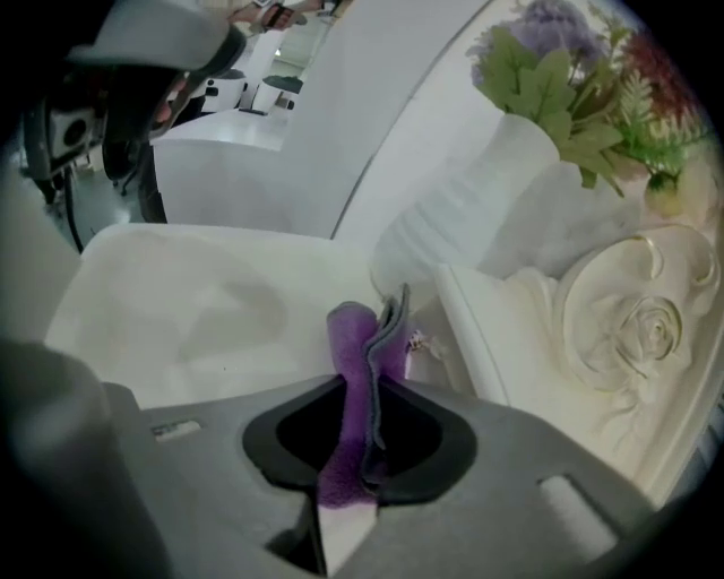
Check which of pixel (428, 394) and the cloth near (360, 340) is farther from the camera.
the cloth near (360, 340)

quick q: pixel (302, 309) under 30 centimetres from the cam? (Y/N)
Y

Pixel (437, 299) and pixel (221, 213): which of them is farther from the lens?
pixel (221, 213)

